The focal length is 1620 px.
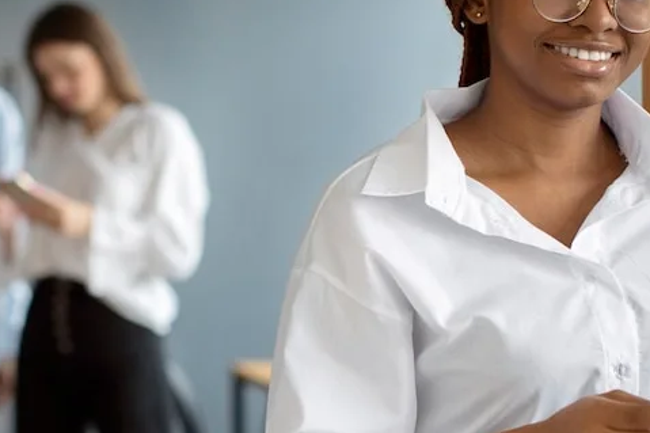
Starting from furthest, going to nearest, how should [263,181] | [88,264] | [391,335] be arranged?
1. [263,181]
2. [88,264]
3. [391,335]

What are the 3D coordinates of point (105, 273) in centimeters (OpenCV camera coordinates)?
(-51, 13, 372)

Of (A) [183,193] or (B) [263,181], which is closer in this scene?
(A) [183,193]

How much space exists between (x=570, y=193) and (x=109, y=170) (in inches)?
94.3

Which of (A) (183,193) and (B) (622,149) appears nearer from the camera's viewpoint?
(B) (622,149)

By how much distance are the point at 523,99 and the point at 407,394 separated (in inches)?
12.1

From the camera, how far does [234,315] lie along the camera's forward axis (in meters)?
7.19

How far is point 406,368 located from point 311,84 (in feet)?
19.3

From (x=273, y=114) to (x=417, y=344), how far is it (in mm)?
5788

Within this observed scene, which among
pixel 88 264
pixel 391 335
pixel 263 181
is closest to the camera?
pixel 391 335

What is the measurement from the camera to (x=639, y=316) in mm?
1487

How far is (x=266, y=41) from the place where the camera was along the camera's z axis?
23.7 feet

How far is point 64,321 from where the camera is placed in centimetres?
373

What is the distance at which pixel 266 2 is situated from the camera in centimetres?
722

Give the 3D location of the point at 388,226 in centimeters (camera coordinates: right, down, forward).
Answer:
(6, 1, 145)

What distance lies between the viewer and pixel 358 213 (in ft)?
4.78

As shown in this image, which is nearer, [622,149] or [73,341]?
[622,149]

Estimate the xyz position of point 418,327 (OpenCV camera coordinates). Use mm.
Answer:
(84, 100, 1459)

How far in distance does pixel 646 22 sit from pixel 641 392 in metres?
0.33

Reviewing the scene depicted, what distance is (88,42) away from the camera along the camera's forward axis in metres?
3.81

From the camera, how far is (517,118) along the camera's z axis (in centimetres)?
156

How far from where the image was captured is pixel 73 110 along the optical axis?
3885mm

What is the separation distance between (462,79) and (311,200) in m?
5.66
